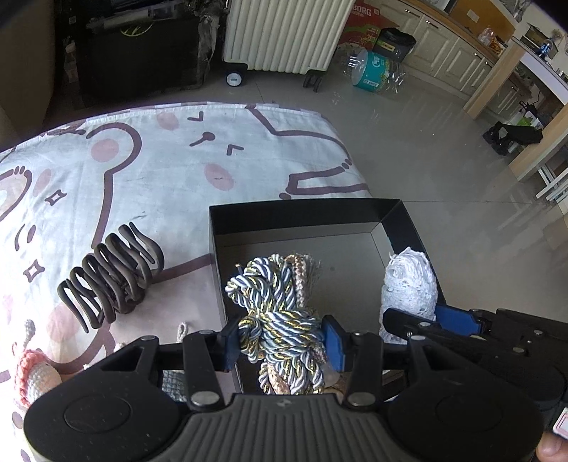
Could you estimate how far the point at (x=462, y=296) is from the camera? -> 0.559 meters.
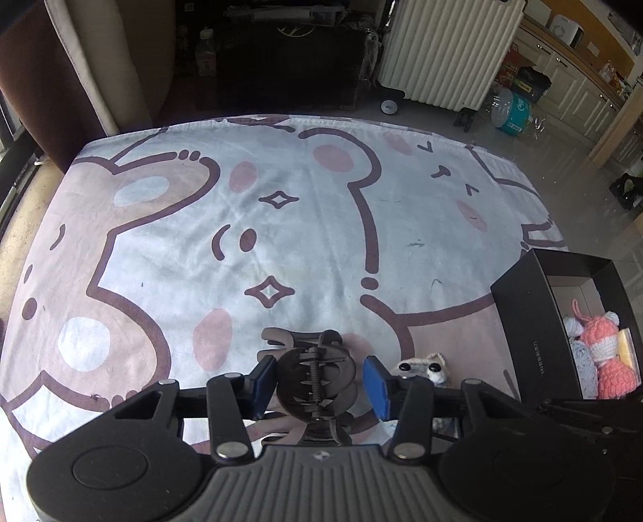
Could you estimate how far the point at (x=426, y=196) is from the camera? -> 0.322 meters.
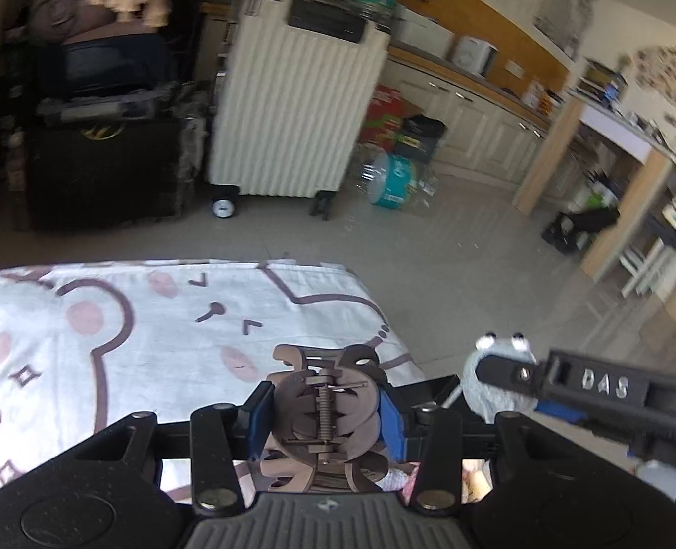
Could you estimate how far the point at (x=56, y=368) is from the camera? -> 0.270 meters.
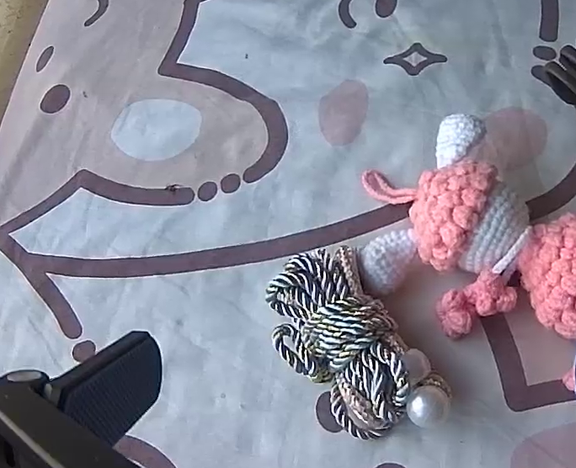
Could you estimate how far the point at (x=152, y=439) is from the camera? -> 0.312 meters.
